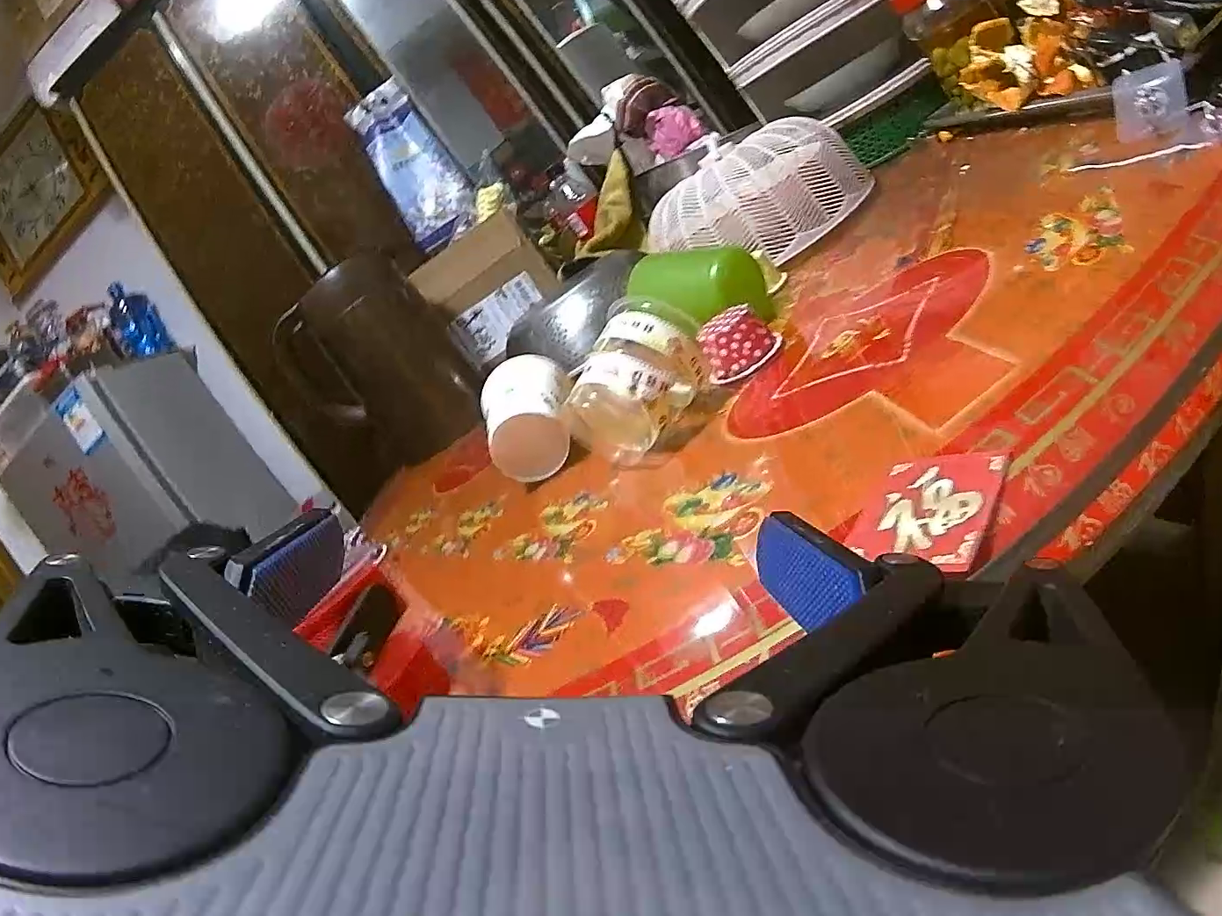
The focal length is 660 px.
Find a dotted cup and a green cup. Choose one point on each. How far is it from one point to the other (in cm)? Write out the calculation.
Dotted cup: at (738, 346), depth ≈ 37.5 cm
Green cup: at (699, 284), depth ≈ 43.1 cm
Difference across the image ≈ 4.4 cm
Depth difference = 43.1 - 37.5 = 5.6 cm
Total distance = √(difference across the image² + depth difference²) = √(4.4² + 5.6²) = 7.1 cm
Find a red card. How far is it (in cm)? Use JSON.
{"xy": [933, 508], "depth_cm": 18.3}
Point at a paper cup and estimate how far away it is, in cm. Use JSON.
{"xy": [526, 420], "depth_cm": 43.2}
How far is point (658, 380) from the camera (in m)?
0.352
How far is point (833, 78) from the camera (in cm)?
62.1
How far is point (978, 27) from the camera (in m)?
0.403
